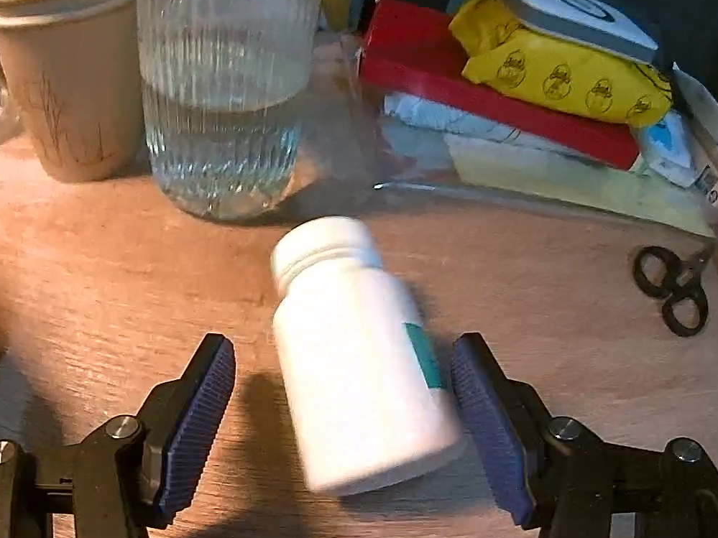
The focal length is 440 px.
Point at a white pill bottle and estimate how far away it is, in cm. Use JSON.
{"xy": [370, 398], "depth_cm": 9.6}
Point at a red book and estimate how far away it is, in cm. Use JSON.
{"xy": [414, 54], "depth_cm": 23.1}
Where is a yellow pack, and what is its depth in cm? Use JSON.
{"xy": [534, 67], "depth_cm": 20.5}
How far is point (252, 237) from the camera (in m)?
0.172
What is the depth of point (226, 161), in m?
0.156
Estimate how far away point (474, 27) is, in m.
0.229
